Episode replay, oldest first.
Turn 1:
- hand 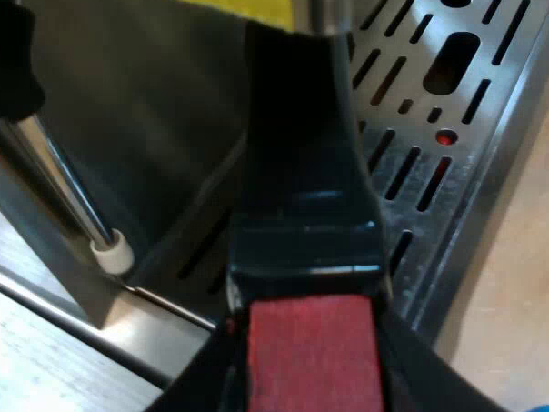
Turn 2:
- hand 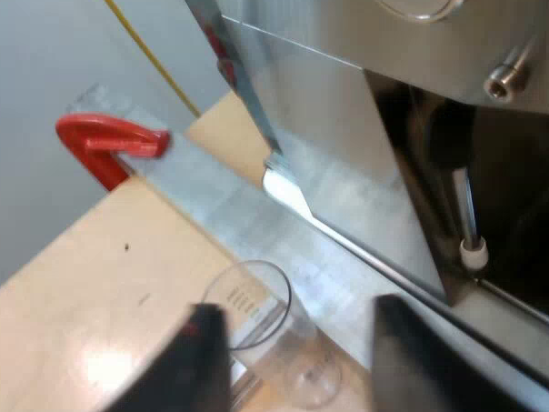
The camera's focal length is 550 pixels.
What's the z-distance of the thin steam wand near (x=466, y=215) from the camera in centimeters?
25.9 cm
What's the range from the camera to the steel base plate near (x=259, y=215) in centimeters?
40.0 cm
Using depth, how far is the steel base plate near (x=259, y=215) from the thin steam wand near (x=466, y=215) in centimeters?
17.4 cm
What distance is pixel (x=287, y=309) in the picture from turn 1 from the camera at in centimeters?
8.4 cm
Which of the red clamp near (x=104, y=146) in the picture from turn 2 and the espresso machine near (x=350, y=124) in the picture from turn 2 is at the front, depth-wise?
the espresso machine
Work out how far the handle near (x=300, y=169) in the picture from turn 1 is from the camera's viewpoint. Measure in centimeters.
9.7 cm
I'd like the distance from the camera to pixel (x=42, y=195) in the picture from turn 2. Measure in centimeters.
94.4 cm
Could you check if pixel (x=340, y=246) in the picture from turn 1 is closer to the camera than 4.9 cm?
no
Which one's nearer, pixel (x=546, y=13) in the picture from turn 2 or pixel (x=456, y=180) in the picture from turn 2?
pixel (x=546, y=13) in the picture from turn 2
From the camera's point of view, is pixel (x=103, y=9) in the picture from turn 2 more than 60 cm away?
yes
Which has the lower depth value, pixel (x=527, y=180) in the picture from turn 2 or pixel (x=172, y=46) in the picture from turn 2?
pixel (x=527, y=180) in the picture from turn 2
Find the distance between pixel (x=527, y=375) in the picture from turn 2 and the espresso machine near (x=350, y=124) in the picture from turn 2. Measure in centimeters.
15.2 cm
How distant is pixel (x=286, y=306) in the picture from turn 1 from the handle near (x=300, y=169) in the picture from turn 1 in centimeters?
2.6 cm
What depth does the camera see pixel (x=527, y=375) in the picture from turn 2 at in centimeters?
27.0 cm
